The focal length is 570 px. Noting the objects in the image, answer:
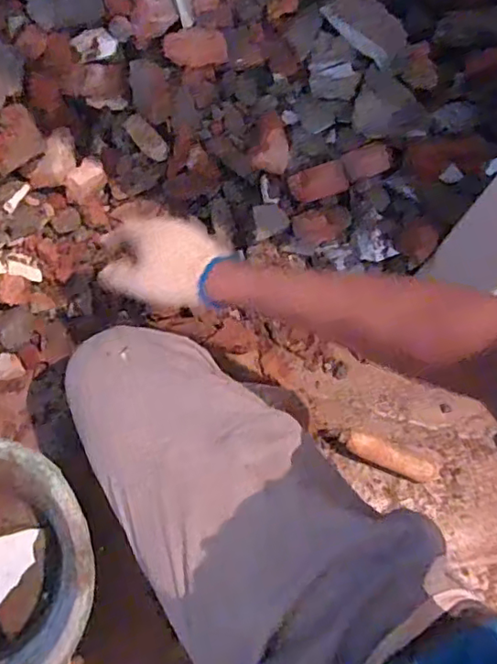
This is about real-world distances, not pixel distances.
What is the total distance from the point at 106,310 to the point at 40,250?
0.129 meters

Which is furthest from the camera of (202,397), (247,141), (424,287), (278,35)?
(247,141)

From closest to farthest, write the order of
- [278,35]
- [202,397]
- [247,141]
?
[202,397], [278,35], [247,141]

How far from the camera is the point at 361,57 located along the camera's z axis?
0.701 meters

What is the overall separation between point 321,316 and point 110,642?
52.0 cm

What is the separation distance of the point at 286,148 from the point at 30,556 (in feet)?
1.945

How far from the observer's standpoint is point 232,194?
2.641 ft

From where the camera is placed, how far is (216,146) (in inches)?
30.25

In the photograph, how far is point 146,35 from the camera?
2.242ft

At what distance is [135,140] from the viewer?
0.759 meters

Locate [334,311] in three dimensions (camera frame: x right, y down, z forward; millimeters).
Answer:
(71, -18, 481)

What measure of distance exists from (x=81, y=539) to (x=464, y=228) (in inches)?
22.10

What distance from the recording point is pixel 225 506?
1.657 ft

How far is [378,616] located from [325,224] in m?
0.475

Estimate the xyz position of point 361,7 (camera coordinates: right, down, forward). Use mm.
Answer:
(142, -404, 686)

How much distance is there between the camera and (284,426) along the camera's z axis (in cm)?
54.7

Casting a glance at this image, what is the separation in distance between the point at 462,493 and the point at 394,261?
0.319 m

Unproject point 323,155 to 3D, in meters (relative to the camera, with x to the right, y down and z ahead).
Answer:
(0.103, -0.243, 0.770)

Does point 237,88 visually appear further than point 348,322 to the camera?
Yes

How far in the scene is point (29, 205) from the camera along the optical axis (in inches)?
29.21

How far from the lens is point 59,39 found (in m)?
0.682

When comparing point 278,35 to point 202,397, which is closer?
point 202,397

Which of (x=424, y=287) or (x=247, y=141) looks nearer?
(x=424, y=287)
